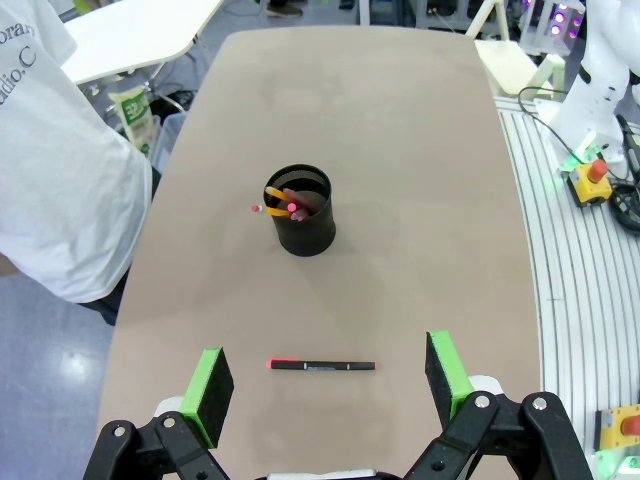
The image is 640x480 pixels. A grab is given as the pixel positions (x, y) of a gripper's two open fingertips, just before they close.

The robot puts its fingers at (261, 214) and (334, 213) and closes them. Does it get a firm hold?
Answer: Yes

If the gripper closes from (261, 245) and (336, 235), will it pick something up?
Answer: No

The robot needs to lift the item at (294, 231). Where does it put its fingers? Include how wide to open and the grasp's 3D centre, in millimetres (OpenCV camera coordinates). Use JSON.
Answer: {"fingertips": [[261, 204], [334, 202]], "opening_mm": 90, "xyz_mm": [-30, -54, 438]}

